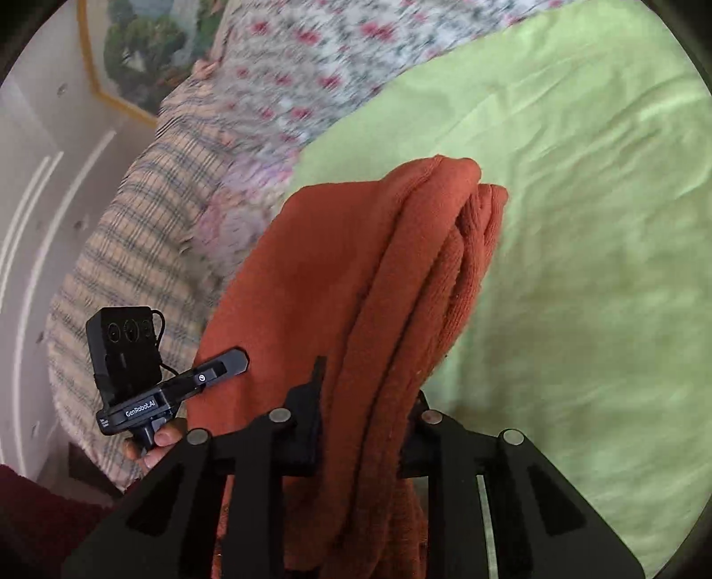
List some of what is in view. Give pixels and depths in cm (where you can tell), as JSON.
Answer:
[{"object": "stacked layers", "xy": [427, 276]}, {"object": "striped plaid cloth", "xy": [133, 250], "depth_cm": 56.0}, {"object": "green sheet", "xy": [578, 222], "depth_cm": 12.4}]

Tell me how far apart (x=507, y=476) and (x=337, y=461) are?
0.049 m

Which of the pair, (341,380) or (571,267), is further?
(571,267)

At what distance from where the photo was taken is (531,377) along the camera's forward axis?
11.5 cm

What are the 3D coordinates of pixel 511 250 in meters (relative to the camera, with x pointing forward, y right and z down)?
(0.167, 0.111, -0.030)

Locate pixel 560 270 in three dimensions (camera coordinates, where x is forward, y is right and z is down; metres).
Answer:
(0.127, 0.123, -0.014)

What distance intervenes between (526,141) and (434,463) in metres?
0.255

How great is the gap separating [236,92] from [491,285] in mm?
711

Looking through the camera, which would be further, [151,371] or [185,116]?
[185,116]

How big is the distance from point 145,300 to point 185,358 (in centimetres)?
19.4

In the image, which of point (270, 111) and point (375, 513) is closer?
point (375, 513)

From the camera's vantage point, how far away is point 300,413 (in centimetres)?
8.3

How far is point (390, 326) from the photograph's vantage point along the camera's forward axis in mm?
81

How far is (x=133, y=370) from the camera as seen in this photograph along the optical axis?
0.577ft

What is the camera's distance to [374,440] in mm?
71

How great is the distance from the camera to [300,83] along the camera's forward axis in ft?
1.395

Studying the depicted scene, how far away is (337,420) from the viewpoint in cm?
7.6

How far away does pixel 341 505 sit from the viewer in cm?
6.4
